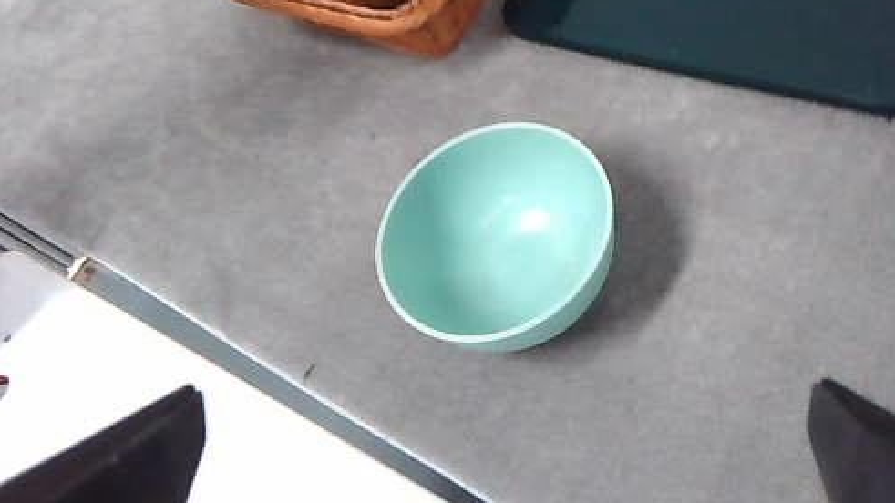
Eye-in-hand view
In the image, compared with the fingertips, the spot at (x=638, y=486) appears lower.
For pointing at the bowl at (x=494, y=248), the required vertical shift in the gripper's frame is down.
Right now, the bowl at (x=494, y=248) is 12.8 inches from the gripper tips.
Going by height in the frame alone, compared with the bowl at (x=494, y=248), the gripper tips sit lower.
